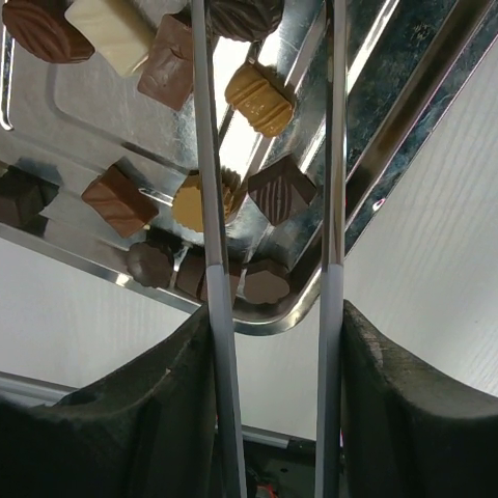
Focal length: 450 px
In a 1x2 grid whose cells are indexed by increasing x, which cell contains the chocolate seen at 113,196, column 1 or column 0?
Column 0.

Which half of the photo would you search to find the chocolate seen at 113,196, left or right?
Left.

